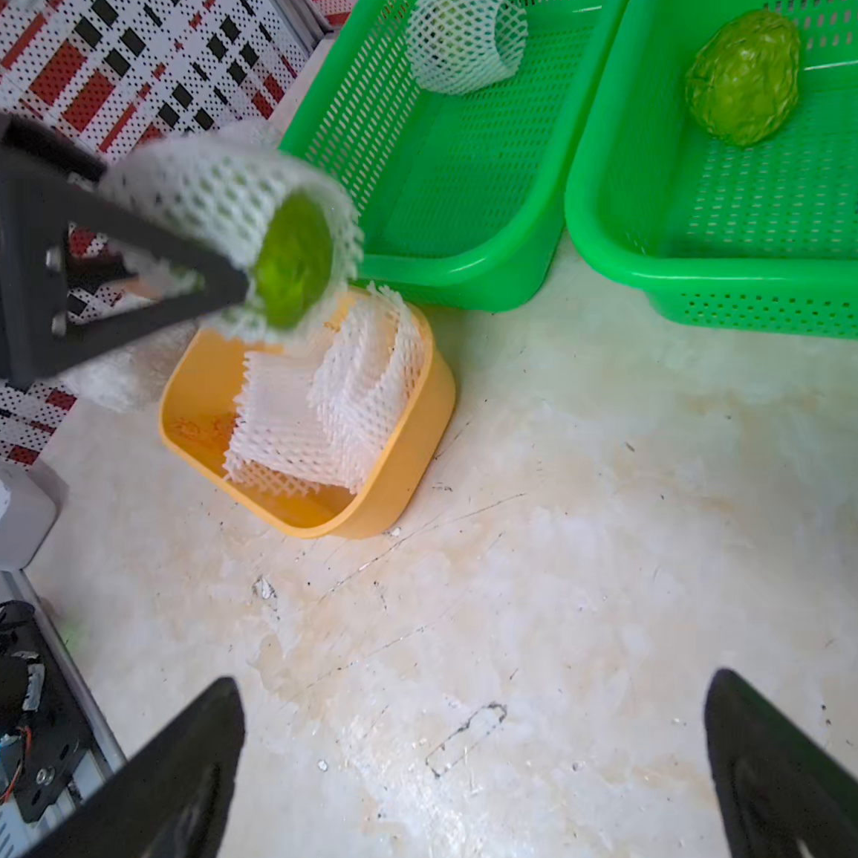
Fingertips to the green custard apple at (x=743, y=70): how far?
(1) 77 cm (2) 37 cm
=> 2
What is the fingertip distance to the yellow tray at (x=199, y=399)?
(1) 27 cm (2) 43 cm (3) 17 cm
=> 2
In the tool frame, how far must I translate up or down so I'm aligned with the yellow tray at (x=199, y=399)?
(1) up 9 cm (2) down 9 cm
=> 2
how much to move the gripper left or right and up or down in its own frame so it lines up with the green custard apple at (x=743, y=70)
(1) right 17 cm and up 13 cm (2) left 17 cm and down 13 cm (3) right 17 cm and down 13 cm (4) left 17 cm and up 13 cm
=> 1
